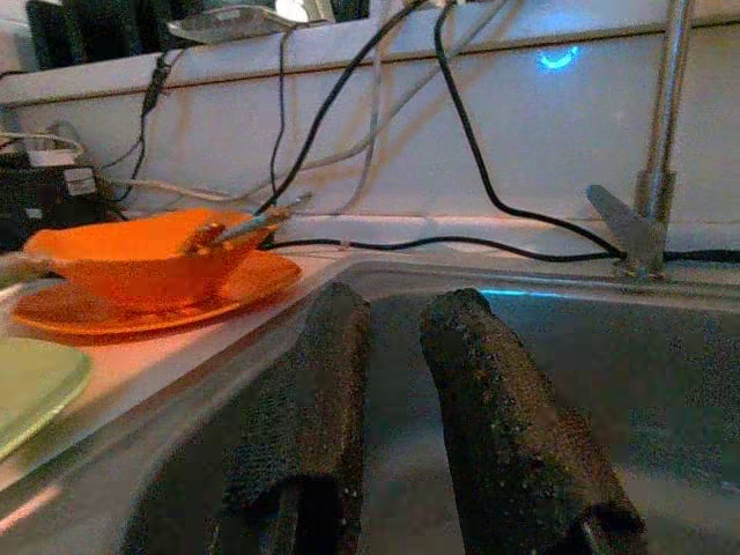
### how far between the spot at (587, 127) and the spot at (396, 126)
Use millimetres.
Close to 179 millimetres.

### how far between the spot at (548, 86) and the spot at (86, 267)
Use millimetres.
Close to 397 millimetres.

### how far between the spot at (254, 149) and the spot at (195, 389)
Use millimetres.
Close to 357 millimetres.

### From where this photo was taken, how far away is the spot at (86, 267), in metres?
About 0.304 metres.

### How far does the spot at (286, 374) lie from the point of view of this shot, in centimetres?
7.1 centimetres or so.

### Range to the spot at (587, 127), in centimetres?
Roughly 40.8 centimetres.

